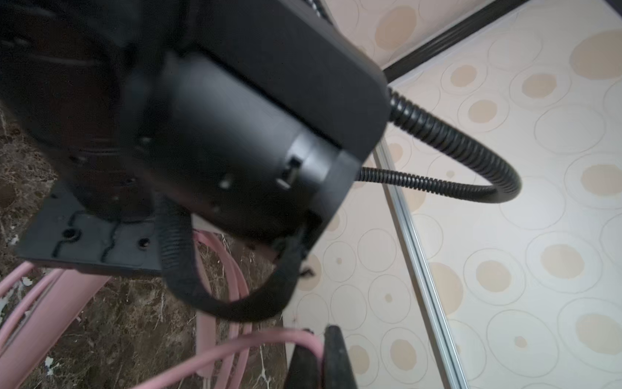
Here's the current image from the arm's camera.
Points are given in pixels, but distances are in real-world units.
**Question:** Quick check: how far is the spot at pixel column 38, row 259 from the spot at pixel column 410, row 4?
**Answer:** ~74.5 centimeters.

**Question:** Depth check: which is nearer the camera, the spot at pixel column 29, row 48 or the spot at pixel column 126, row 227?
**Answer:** The spot at pixel column 29, row 48.

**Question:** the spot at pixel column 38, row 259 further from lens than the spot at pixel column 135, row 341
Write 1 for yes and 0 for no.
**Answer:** 0

